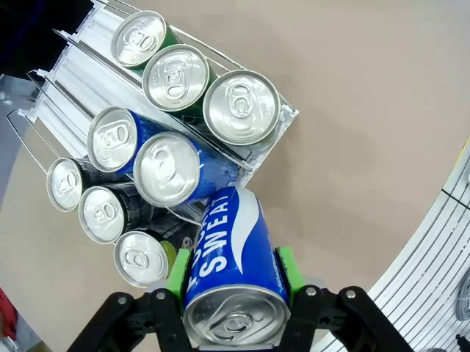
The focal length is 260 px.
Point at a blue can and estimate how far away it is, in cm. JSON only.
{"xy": [231, 257], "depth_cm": 11.8}
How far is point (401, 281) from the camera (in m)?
0.417
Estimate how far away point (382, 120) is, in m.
0.290
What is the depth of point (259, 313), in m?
0.103
